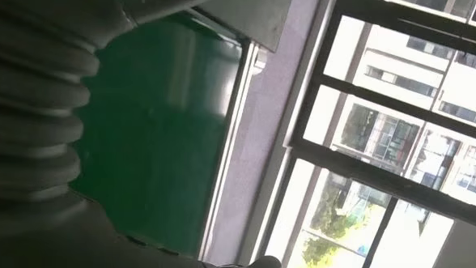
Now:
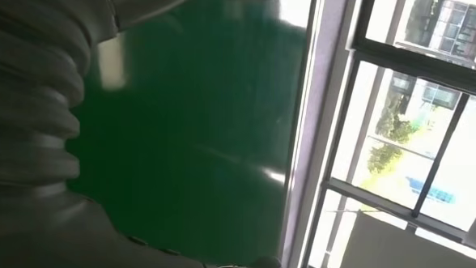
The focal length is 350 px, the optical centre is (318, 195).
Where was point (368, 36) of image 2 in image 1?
[306, 136]
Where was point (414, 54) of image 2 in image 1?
[349, 158]
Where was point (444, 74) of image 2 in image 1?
[376, 177]
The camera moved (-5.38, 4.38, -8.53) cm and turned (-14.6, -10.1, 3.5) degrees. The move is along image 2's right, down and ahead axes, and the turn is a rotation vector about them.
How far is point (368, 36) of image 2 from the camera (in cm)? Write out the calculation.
Match in image 1: (306, 136)
Lens distortion: small
Without the rotation = (306, 136) rotated by (14.6, 10.1, -3.5) degrees = (363, 36)
Parallax in x = 363 - 368 = -5 px, too small to triangulate
Depth: about 281.2 cm
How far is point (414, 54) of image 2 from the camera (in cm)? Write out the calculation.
Match in image 1: (349, 158)
Lens distortion: small
Without the rotation = (349, 158) rotated by (14.6, 10.1, -3.5) degrees = (412, 56)
Parallax in x = 412 - 414 = -2 px, too small to triangulate
Depth: about 268.4 cm
